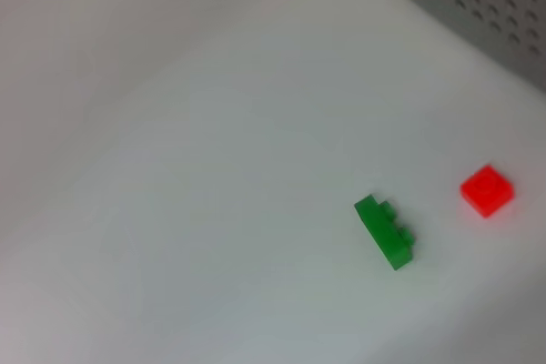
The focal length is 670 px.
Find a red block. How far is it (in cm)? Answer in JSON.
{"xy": [486, 190], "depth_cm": 28.7}
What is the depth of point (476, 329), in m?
0.276
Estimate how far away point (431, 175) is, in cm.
30.9
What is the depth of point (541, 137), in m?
0.295
